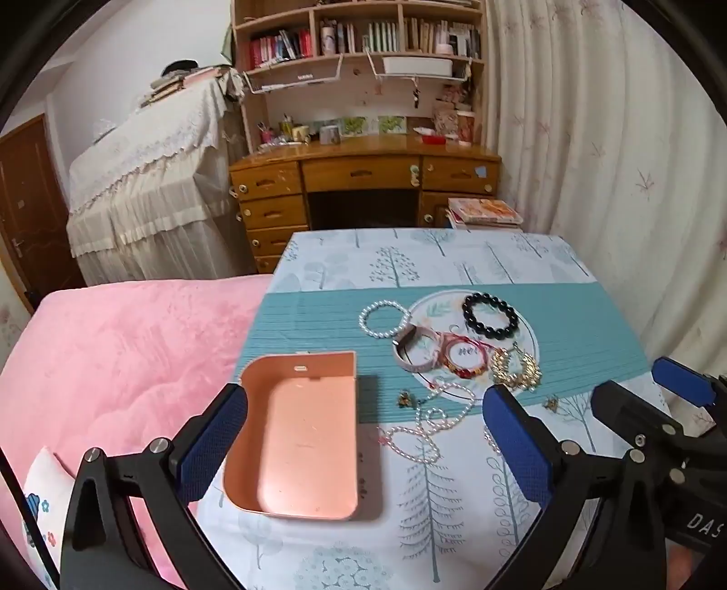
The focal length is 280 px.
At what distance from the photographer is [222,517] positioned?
0.674 feet

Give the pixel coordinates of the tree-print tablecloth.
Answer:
(409, 522)

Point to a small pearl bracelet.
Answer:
[384, 317]

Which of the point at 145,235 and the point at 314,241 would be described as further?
the point at 145,235

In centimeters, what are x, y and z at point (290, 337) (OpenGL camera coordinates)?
(-10.3, -4.2, -39.1)

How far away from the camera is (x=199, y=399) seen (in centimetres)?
45.5

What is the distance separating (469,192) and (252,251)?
108.1 cm

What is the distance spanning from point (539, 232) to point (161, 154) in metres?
1.701

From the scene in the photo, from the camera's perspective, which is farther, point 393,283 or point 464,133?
point 464,133

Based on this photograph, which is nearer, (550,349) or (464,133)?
(550,349)

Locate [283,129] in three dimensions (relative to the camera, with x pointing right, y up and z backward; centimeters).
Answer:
(-43.5, 99.8, -128.2)

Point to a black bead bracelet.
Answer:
[491,315]

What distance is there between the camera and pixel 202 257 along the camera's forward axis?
4.074 ft

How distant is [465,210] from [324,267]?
636 mm

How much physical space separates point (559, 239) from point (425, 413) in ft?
1.905

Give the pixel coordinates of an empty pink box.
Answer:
(296, 435)

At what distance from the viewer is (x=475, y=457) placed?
0.248 metres

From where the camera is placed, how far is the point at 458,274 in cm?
47.2

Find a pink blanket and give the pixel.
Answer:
(114,354)

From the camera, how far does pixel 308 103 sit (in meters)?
1.253

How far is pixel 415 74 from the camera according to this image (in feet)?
2.943

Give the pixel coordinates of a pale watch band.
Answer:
[416,351]

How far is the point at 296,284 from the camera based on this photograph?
1.576 ft
